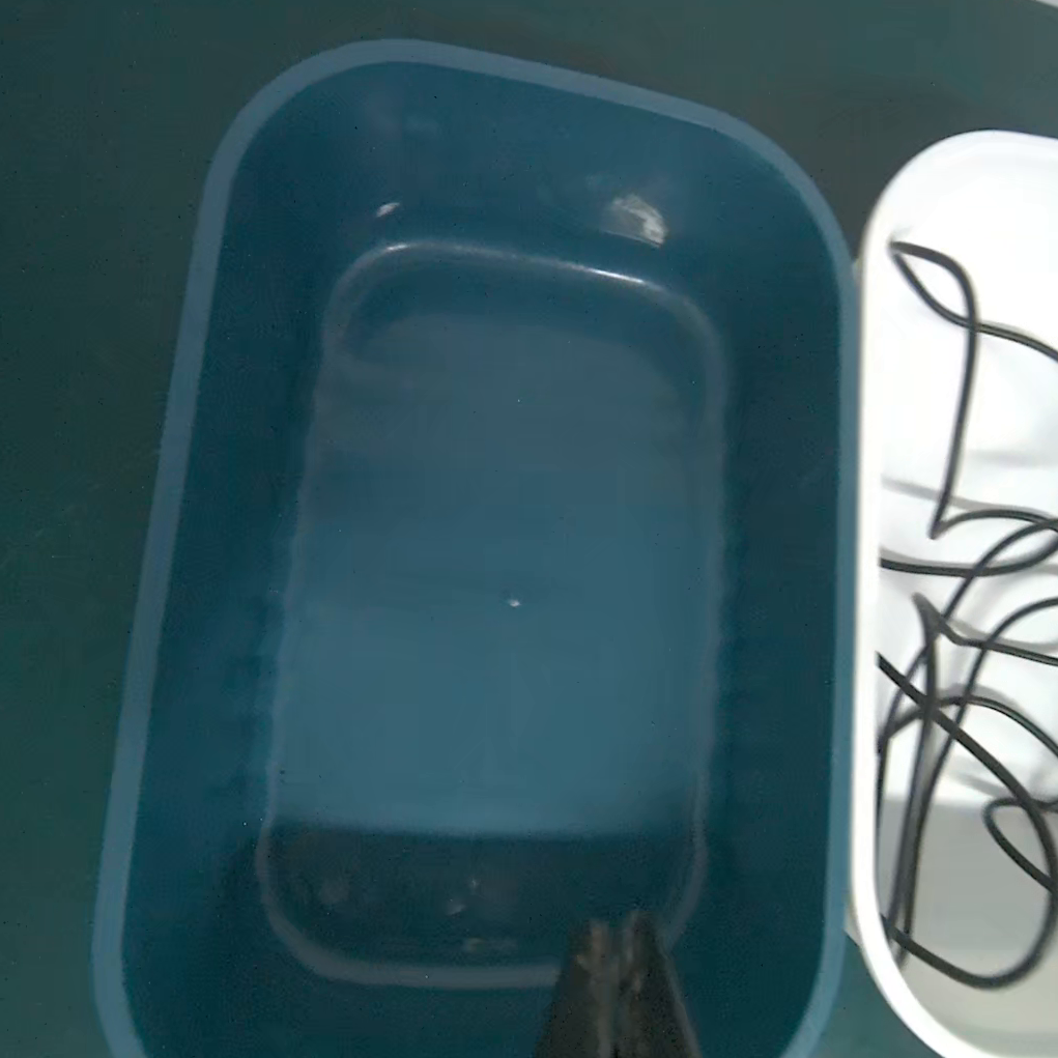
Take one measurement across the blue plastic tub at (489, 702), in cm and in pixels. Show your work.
Physical size ~ 16.5 cm
Opposite edges: (141, 586), (850, 675)
Size in pixels = sqrt((850 - 141)**2 + (675 - 586)**2) = 715 px
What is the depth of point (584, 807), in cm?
22.1
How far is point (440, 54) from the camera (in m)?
0.17
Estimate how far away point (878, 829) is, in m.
0.24
